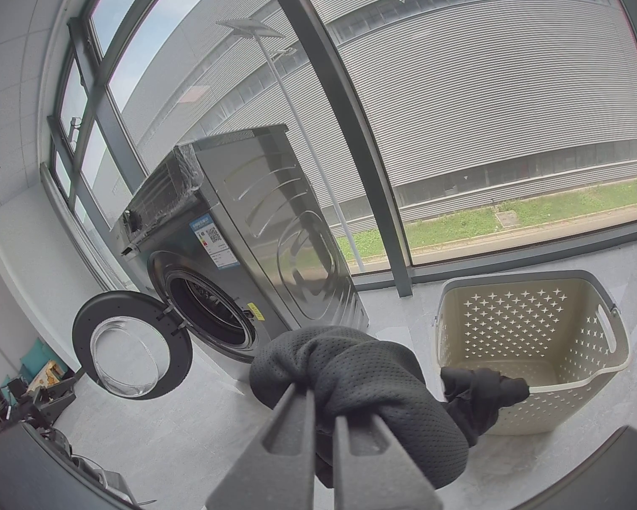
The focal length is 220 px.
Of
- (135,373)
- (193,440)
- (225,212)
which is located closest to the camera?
(225,212)

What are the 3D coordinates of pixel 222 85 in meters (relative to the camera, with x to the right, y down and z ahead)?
(-0.444, -0.783, 0.805)

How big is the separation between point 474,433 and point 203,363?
135.9cm

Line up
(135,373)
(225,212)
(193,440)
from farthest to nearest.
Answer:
(193,440)
(135,373)
(225,212)

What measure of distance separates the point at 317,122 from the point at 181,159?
64.7 cm

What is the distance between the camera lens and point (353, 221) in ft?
3.300

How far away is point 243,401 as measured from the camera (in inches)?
32.33

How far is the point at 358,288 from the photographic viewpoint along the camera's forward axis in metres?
1.155

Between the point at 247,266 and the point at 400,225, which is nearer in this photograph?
the point at 247,266

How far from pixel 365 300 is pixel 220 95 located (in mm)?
1229

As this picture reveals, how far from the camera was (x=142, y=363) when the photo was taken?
61.1cm

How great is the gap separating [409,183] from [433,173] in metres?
0.105

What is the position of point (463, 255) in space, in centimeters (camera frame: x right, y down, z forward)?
(68.6, 0.1, 92.3)

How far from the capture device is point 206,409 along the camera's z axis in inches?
32.96

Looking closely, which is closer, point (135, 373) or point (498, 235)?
point (135, 373)

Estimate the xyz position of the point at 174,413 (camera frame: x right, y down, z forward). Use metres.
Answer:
(-0.759, 0.836, 0.867)

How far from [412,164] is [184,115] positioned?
3.888 ft

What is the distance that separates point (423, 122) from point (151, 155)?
5.345 feet

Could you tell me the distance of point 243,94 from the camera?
80.8 centimetres

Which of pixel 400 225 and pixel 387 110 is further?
pixel 400 225

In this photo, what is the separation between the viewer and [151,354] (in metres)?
0.584

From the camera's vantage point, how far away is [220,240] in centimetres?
38.0

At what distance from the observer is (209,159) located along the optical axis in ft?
1.175
